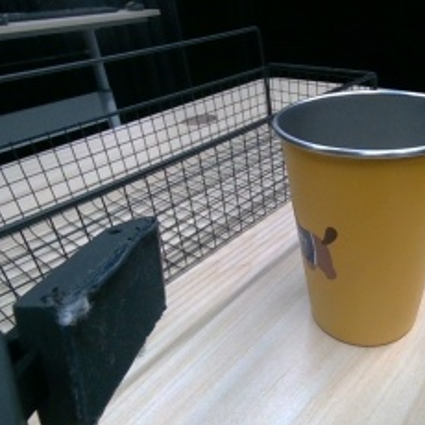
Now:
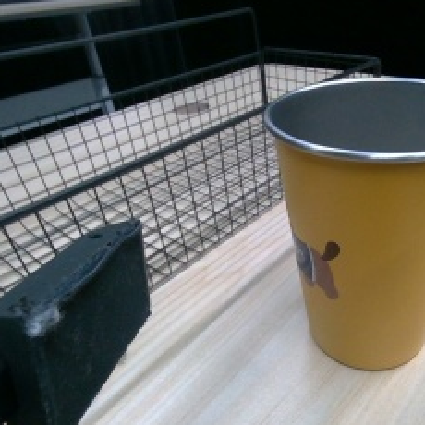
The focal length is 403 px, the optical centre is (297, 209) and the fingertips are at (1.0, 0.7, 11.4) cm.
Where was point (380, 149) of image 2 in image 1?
[371, 147]
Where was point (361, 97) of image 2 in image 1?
[355, 106]
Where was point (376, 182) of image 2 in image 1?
[367, 175]
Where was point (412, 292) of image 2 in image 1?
[400, 272]
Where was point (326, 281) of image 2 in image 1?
[325, 264]
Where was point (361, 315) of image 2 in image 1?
[356, 293]
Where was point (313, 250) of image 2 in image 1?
[314, 236]
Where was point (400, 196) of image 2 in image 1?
[386, 186]
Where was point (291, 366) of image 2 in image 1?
[295, 343]
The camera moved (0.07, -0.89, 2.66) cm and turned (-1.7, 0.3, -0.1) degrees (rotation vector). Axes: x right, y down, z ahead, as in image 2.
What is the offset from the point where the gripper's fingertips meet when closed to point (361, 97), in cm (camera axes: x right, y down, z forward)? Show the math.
Same point in image 1: (355, 106)
Lens distortion: small
Corrected for the turn = (355, 106) rotated by (1.7, -0.3, 0.1) degrees = (353, 93)
Shift in x = 353 - 361 = -8 px, too small to triangulate
Depth by eye ≈ 18.3 cm
Right of the camera = (x - centre x) · depth / focal length = (361 - 297) · 18.3 / 403 = 2.9 cm
Down from the camera = (y - centre y) · depth / focal length = (97 - 209) · 18.3 / 403 = -5.1 cm
From the fingertips = (right, down, depth) - fingertips = (2.9, -5.1, 18.3) - (1.0, 0.7, 11.4) = (1.9, -5.8, 6.9) cm
If I closed now, would that point be between the fingertips? no
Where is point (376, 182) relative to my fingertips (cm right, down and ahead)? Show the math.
Same point in image 1: (367, 175)
Lens distortion: small
Corrected for the turn = (367, 175) rotated by (1.7, -0.3, 0.1) degrees = (365, 163)
Shift in y = 163 - 182 = -19 px
Pixels from centre = 163 - 209 = -46 px
Depth = (focal length · move down - pixels from centre · move ahead) / shift = (403 · (-0.89) - (-46) · 2.66) / (-19) = (-358.67 - (-122.36)) / (-19) = -236.31 / (-19) = 12.4 cm
Right of the camera = (x - centre x) · depth / focal length = (376 - 297) · 12.4 / 403 = 2.4 cm
Down from the camera = (y - centre y) · depth / focal length = (182 - 209) · 12.4 / 403 = -0.8 cm
From the fingertips = (right, down, depth) - fingertips = (2.4, -0.8, 12.4) - (1.0, 0.7, 11.4) = (1.4, -1.5, 1.0) cm
If I closed now, would that point be between the fingertips? no
